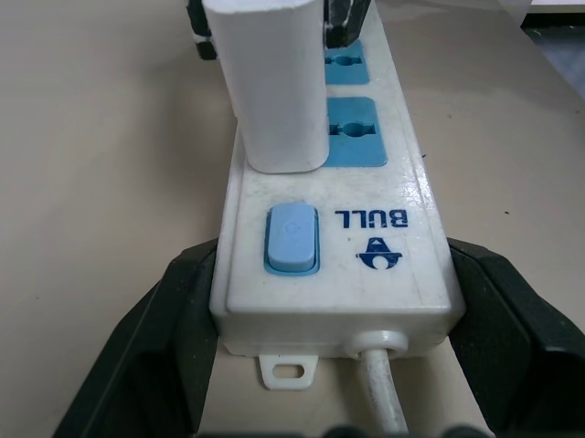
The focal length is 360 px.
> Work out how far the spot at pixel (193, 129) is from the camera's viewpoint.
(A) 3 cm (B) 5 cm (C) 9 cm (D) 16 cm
D
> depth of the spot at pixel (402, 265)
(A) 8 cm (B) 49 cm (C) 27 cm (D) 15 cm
A
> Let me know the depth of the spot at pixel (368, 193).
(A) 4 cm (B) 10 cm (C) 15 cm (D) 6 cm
B
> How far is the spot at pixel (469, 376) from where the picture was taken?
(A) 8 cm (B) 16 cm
A
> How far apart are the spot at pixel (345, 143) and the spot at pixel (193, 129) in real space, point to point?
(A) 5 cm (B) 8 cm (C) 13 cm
B
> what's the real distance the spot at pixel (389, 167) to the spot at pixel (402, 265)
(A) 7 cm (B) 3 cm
B
